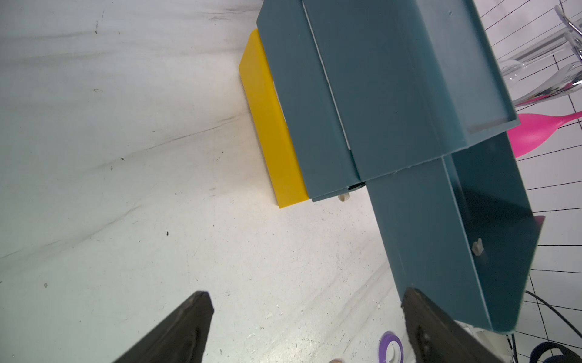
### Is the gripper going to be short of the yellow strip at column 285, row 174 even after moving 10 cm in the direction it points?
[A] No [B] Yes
B

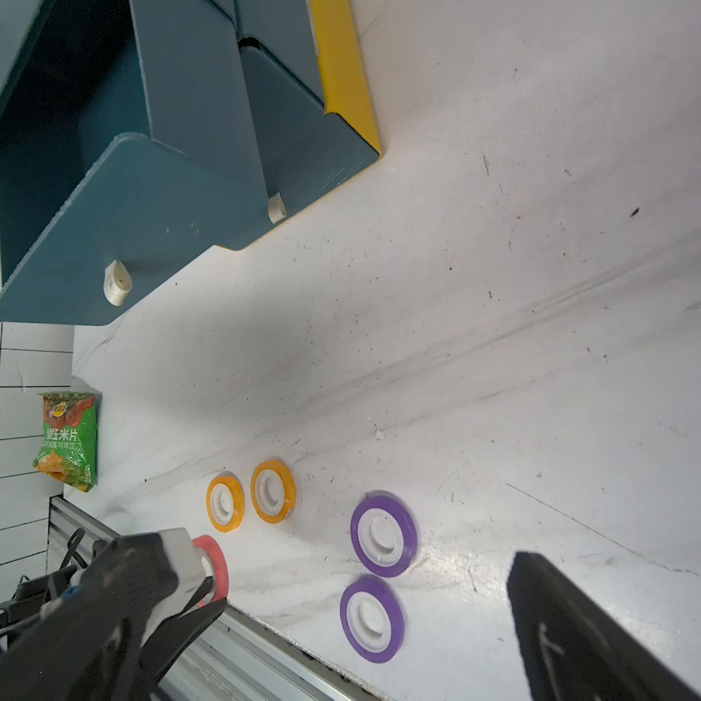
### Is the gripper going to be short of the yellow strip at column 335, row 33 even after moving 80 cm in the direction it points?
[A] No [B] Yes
A

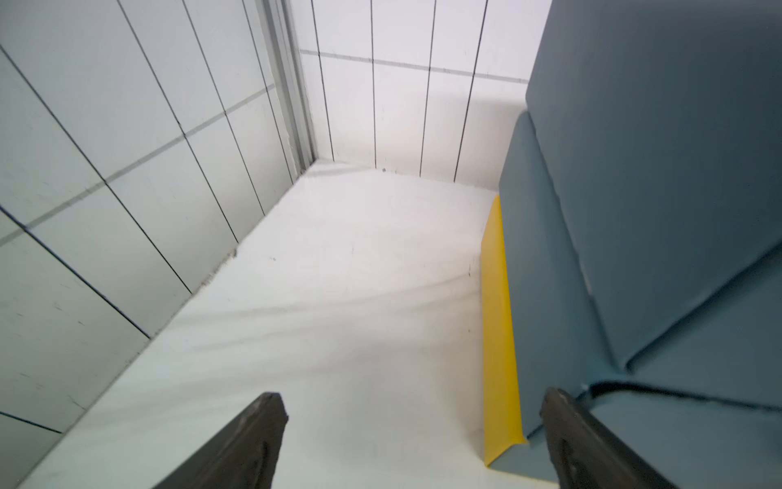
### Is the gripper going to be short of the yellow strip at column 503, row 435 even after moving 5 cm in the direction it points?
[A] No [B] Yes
A

